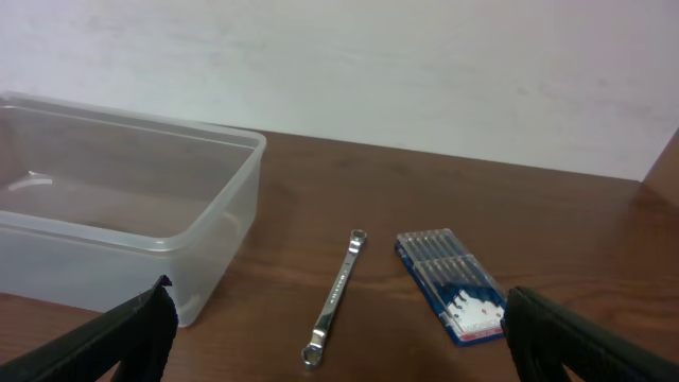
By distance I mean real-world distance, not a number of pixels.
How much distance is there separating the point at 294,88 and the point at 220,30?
0.139m

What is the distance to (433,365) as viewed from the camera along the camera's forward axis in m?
0.269

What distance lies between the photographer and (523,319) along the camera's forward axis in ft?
0.276

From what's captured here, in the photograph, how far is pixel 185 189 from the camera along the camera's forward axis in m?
0.399

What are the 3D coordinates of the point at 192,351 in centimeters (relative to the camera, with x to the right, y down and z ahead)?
(-10.7, 12.1, 25.5)

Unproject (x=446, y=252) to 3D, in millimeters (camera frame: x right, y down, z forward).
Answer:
(118, 67, 371)

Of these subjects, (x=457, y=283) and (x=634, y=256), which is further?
(x=634, y=256)

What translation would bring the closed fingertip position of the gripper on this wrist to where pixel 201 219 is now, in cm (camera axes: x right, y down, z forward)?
(-9.1, -1.5, 13.6)

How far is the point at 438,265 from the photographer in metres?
0.351

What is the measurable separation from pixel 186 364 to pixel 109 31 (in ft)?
1.724

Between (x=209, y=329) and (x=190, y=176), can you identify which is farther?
(x=190, y=176)

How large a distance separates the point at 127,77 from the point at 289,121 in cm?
27.3

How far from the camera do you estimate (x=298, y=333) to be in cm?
27.9

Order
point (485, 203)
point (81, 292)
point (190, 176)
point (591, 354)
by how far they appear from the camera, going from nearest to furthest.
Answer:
point (591, 354)
point (81, 292)
point (190, 176)
point (485, 203)

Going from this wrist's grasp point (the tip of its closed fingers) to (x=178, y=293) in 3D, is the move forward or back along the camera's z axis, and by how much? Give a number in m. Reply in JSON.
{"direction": "forward", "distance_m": 0.146}

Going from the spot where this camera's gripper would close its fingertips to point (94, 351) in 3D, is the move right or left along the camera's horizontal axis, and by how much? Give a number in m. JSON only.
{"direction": "left", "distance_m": 0.047}

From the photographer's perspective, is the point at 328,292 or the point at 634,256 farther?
the point at 634,256

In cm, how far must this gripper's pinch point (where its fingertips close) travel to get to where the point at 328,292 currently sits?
23.4

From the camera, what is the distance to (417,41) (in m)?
0.522

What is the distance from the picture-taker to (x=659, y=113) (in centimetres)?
56.7

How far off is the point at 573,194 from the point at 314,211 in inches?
16.90

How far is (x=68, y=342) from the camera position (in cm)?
6.4

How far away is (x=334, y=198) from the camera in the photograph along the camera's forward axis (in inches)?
18.07

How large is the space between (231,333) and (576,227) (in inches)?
18.14

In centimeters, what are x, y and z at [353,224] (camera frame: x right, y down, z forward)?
(2.1, 4.2, 41.5)

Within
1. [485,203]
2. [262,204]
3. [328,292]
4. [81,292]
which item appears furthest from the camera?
[485,203]

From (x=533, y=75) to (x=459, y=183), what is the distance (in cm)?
20.9
